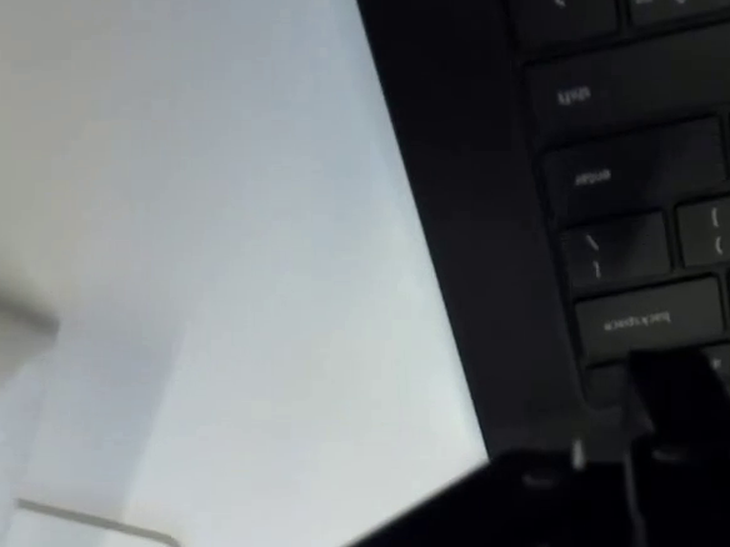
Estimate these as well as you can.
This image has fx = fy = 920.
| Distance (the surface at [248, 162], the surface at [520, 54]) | 6cm |
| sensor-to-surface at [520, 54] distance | 18cm |
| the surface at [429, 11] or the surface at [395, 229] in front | the surface at [429, 11] |
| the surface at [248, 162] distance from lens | 20cm |
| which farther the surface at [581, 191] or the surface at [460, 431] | the surface at [460, 431] |
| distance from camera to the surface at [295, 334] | 22cm |
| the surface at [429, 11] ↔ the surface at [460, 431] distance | 10cm |
